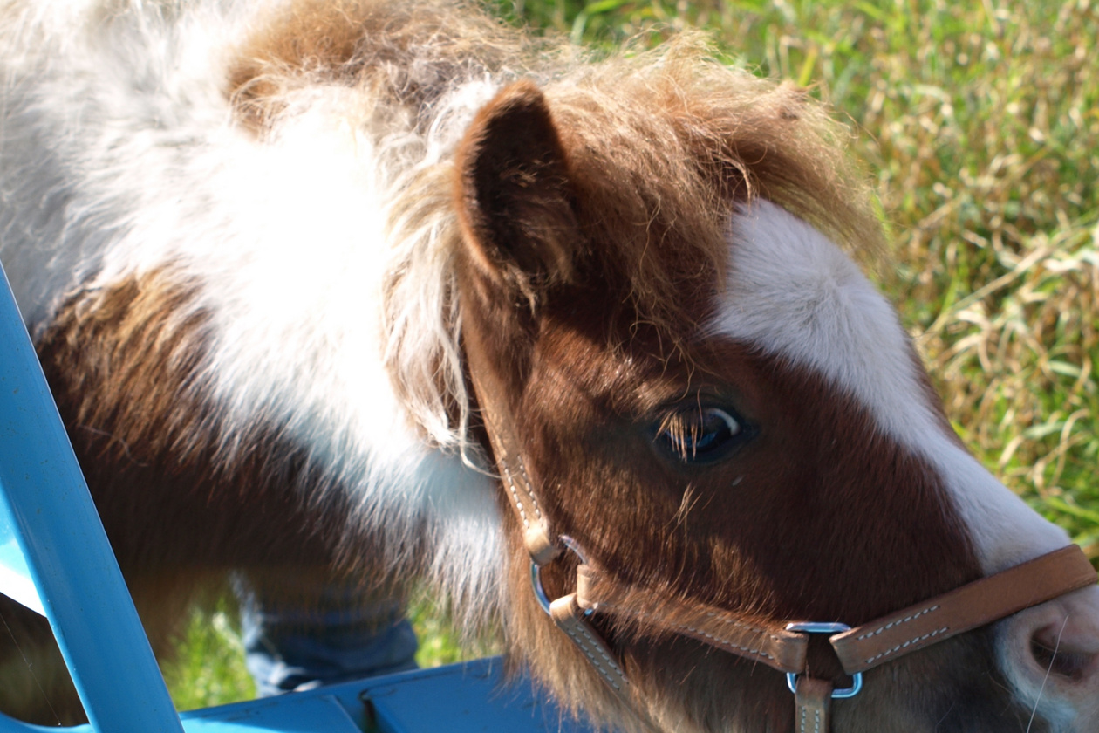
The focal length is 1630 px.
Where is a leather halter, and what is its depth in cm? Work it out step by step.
Position in the image: (749, 629)
Edge pixels: (524, 540), (1093, 582)
Size in pixels = √((1093 - 524)² + (582 - 540)²) = 571 px
Physical size ≈ 26.4 cm
Depth = focal length × physical size / size in pixels = 1630 × 26.4 / 571 = 75.4 cm
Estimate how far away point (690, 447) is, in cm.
75.3
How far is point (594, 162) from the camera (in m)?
0.768
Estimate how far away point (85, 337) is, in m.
0.833
